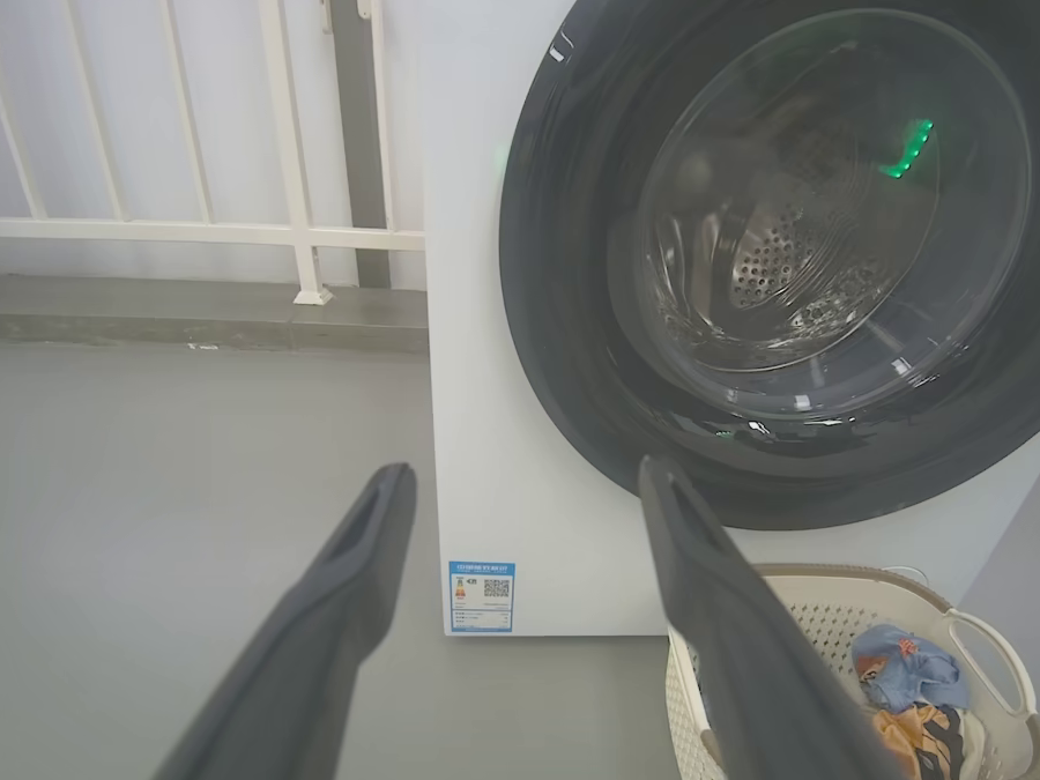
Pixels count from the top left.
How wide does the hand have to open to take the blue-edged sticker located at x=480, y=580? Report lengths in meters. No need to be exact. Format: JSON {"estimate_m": 0.07}
